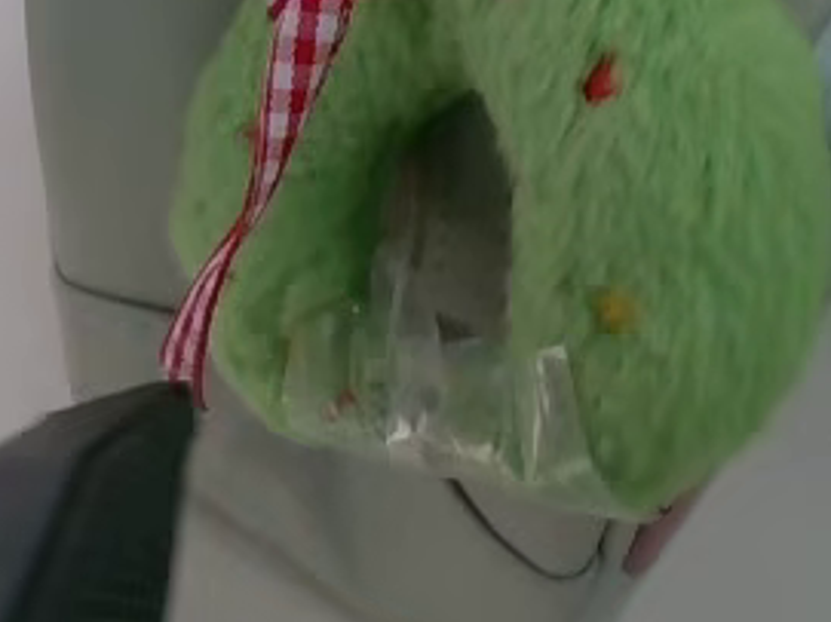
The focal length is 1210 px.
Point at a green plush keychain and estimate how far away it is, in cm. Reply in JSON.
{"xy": [630, 50], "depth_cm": 9.6}
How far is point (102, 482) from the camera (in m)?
0.080
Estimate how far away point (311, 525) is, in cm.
18.4
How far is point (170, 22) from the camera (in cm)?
13.1
